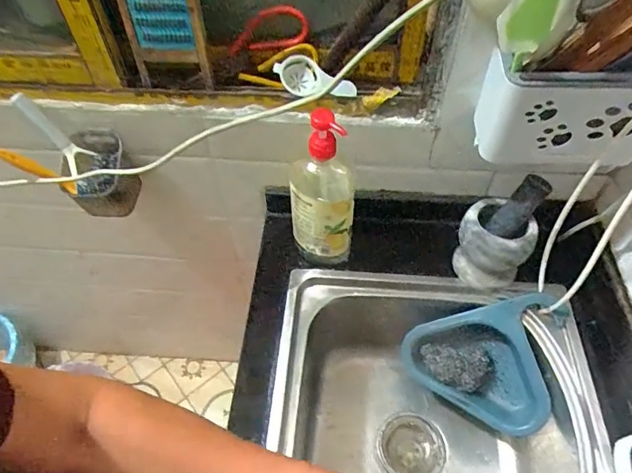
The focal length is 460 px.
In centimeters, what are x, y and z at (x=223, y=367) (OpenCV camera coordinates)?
(-28.4, 40.3, 139.9)

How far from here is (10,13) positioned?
55.9cm

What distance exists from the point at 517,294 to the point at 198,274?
25.99 inches

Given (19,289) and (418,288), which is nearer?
(418,288)

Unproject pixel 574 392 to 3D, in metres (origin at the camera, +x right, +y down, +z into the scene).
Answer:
(0.356, 0.215, 0.629)

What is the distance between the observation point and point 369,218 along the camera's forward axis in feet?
2.651

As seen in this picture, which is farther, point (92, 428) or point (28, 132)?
point (28, 132)

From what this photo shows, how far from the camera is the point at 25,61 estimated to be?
60.7 cm

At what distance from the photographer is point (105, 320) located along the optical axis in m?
1.164

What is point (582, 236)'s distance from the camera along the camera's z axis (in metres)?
0.662

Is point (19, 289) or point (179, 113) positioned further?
point (19, 289)

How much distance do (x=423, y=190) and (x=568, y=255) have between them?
0.784ft

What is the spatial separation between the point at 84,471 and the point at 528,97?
536 mm

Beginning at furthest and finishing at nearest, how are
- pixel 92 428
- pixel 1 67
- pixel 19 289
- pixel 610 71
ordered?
pixel 19 289 → pixel 1 67 → pixel 610 71 → pixel 92 428

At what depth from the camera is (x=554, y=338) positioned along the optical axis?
667 mm

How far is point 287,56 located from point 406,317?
43.6 centimetres

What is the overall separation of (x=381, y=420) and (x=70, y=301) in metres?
0.786

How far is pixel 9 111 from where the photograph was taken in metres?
0.632

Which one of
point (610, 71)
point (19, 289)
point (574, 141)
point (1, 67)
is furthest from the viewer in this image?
point (19, 289)

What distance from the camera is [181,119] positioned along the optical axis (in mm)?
666

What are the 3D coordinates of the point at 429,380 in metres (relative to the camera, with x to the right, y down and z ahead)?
(0.180, 0.228, 0.721)

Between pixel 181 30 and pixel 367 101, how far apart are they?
26.7 centimetres

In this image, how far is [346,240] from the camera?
70.3cm
